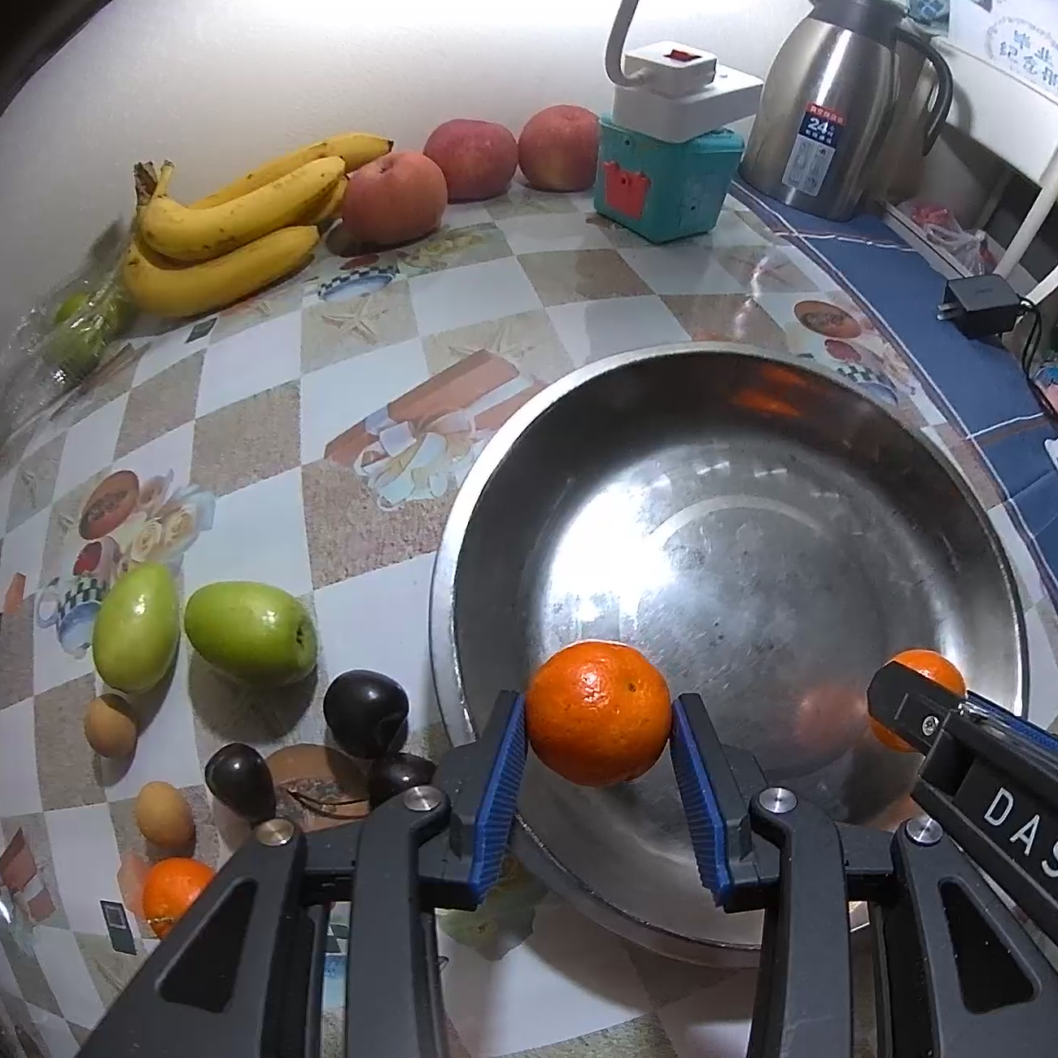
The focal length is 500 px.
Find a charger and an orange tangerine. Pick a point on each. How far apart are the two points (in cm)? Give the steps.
Charger: at (984, 306), depth: about 27.4 cm
Orange tangerine: at (597, 713), depth: about 10.6 cm
Difference in the image plane: about 40.9 cm
Depth difference = 27.4 - 10.6 = 16.8 cm
Straight-line distance = sqrt(difference in the image plane^2 + depth difference^2) = sqrt(40.9^2 + 16.8^2) = 44.2 cm
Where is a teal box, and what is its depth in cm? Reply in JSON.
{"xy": [666, 184], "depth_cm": 24.1}
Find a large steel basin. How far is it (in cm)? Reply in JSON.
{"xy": [748, 383], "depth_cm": 20.8}
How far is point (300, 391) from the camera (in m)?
0.207
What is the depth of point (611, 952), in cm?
13.0
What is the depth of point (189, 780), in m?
0.133
